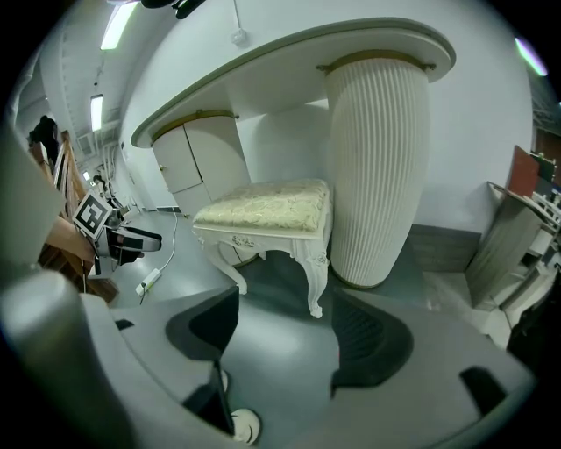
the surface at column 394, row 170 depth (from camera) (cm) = 23.7
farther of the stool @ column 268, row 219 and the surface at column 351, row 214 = surface at column 351, row 214
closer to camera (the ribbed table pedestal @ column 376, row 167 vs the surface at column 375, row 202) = ribbed table pedestal @ column 376, row 167
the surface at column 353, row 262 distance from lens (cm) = 44.2
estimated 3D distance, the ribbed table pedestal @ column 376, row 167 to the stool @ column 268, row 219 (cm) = 27.9
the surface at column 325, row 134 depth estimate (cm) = 60.1
